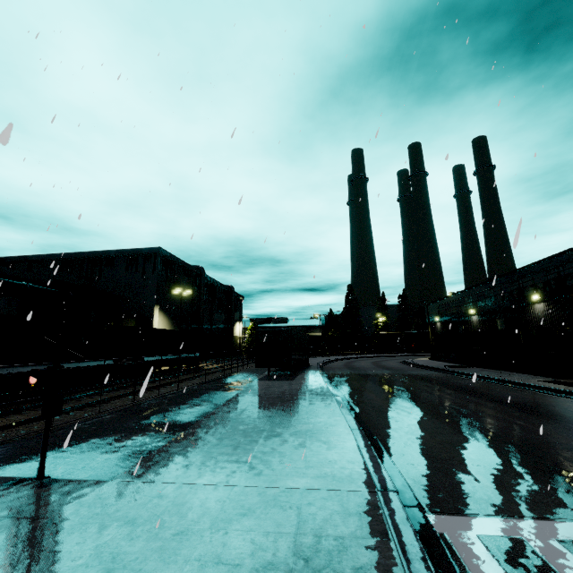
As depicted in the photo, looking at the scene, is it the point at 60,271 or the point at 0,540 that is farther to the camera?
the point at 60,271

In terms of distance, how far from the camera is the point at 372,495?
4.83m

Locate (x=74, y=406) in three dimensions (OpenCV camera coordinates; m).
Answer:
(-8.52, 4.84, 11.52)

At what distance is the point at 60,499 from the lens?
4898 millimetres

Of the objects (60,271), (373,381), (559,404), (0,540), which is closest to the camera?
(0,540)

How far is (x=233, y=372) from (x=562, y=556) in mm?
26963

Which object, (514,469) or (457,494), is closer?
(457,494)

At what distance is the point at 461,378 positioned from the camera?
72.6 feet

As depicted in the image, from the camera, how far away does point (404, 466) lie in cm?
657

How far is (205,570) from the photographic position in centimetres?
328

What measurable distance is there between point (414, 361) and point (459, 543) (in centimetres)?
3822

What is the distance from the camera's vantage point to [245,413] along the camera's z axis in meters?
10.8

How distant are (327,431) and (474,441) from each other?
413cm

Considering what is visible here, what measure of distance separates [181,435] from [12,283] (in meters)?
32.0

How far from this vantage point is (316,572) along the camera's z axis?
322 cm

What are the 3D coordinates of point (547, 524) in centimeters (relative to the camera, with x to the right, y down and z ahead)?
(402, 367, 442)

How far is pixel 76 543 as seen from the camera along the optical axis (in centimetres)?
379

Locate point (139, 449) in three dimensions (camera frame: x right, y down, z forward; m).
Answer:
(-4.27, 4.73, 8.30)

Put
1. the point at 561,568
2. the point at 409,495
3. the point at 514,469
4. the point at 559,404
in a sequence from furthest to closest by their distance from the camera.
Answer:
1. the point at 559,404
2. the point at 514,469
3. the point at 409,495
4. the point at 561,568

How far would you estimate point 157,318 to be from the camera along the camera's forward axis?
37781 millimetres

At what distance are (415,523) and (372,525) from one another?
0.87 m

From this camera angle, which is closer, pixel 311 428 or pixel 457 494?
pixel 457 494

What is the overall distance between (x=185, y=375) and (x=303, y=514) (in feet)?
75.6
